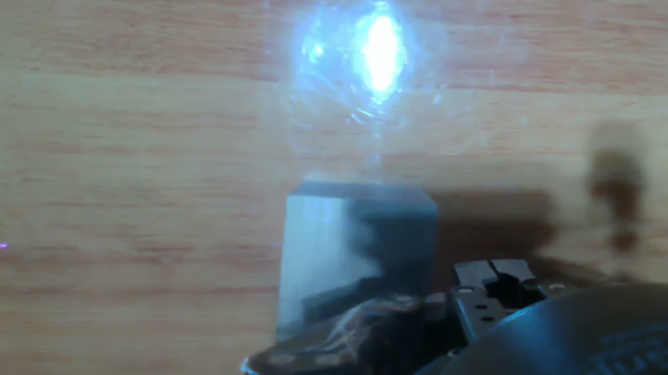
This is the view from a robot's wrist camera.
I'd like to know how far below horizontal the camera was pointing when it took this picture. ~82°.
